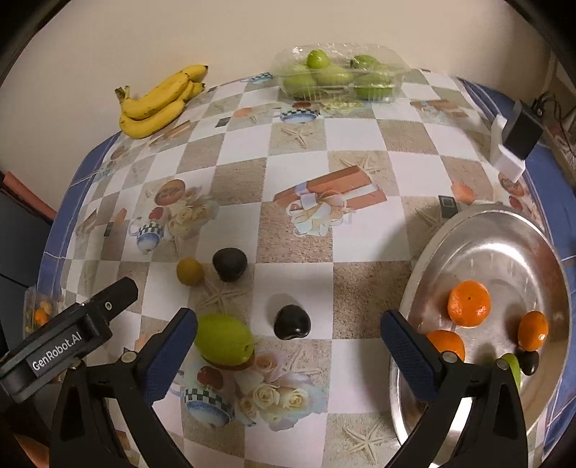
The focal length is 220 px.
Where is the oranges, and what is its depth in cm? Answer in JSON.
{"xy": [468, 304], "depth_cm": 11.4}
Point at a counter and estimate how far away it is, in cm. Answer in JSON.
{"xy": [294, 151], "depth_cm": 22.8}
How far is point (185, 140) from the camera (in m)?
0.29
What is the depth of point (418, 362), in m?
0.07
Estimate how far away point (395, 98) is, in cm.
23.7
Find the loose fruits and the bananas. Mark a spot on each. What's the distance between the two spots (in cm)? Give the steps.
Loose fruits: pixel (291, 321), depth ≈ 14.8 cm
Bananas: pixel (158, 102), depth ≈ 29.2 cm
Offset in the image plane ≈ 40.3 cm
Depth offset = 29.2 - 14.8 = 14.4 cm
Total distance = √(offset in the image plane² + depth offset²) = √(40.3² + 14.4²) = 42.8 cm
